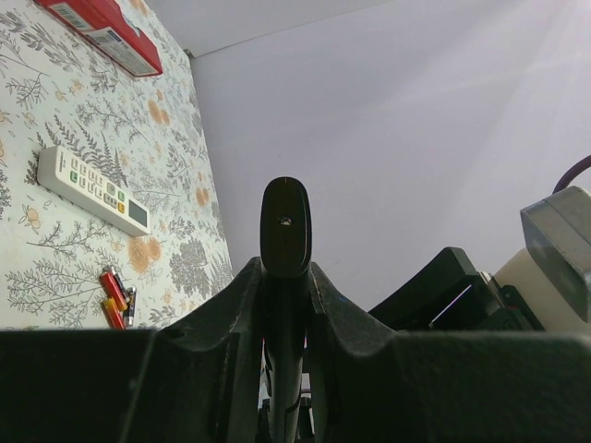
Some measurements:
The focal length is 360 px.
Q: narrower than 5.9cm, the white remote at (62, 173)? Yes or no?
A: yes
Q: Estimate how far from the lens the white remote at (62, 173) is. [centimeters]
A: about 30.8cm
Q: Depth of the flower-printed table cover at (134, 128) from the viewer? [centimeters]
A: about 49.8cm
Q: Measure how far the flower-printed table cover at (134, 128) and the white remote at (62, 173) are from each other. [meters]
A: about 0.211m
